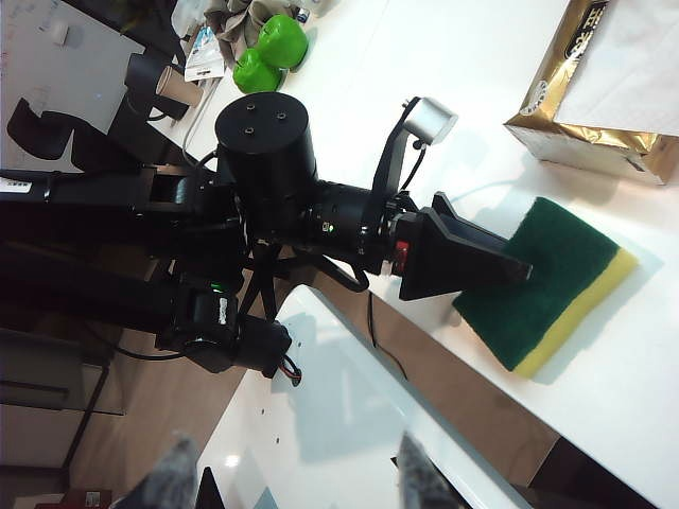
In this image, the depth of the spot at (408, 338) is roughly 1.56 metres.
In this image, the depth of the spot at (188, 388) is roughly 2.84 metres.
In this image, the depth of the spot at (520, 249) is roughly 0.33 metres.
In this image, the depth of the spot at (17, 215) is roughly 0.34 metres.
